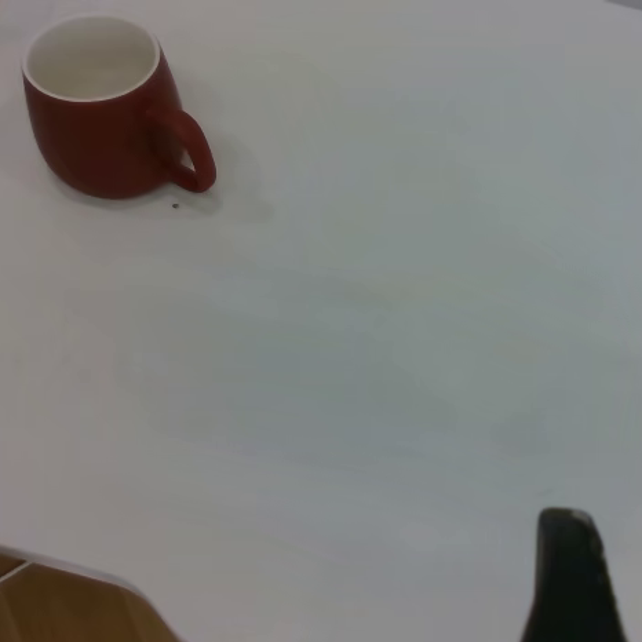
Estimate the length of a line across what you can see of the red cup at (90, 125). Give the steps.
True size ≈ 9.4 cm
Edges: (40, 150), (174, 85)
Size in the image = √((174 - 40)² + (150 - 85)²) = 149 px
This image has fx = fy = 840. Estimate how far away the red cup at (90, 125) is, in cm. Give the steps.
Distance = focal length × true size / size in the image = 840 × 9.4 / 149 = 53.0 cm
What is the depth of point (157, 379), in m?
0.504
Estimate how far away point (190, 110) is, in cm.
61.5
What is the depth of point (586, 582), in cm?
10.3
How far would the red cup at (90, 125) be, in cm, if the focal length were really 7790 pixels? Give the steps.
Distance = focal length × true size / size in the image = 7790 × 9.4 / 149 = 491.4 cm
